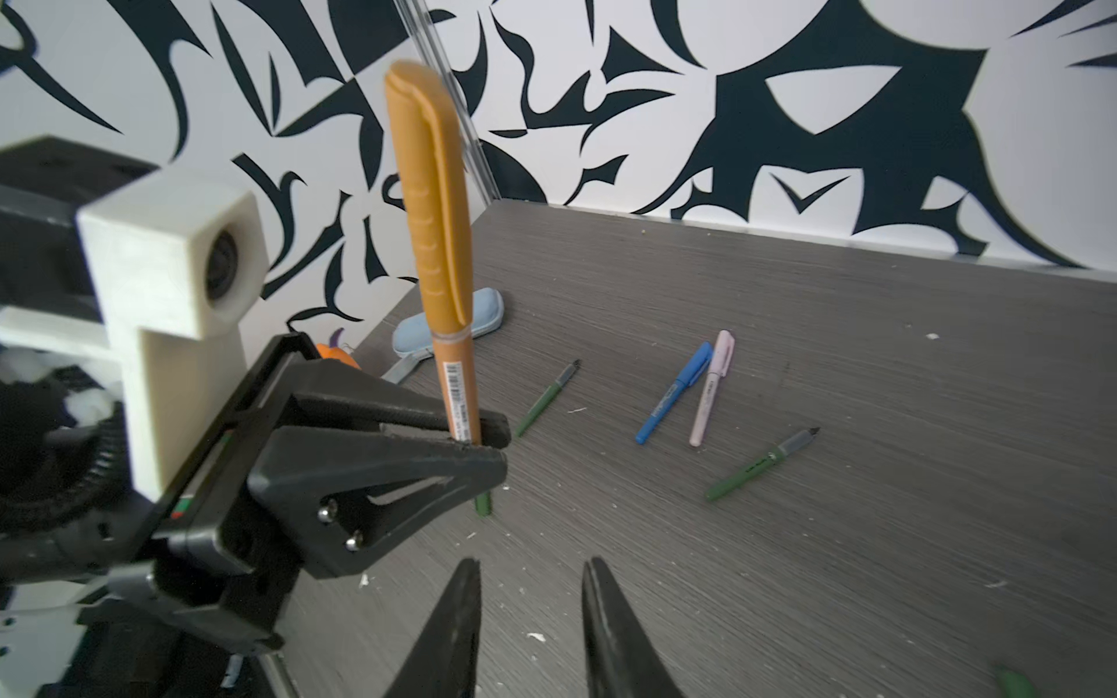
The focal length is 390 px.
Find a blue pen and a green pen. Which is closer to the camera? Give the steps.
Blue pen: at (688, 376), depth ≈ 43.5 cm
Green pen: at (804, 437), depth ≈ 36.2 cm
Depths: 36.2 < 43.5
Closer to the camera: green pen
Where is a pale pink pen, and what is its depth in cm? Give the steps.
Location: (723, 350)
Edge pixels: (695, 446), (729, 332)
Size in the image = √((729 - 695)² + (446 - 332)²) = 119 px
Physical size ≈ 13.4 cm
Depth = focal length × physical size / size in the image = 390 × 13.4 / 119 = 43.9 cm
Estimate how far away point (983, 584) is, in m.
0.271
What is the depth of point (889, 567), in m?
0.293
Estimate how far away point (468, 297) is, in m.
0.101
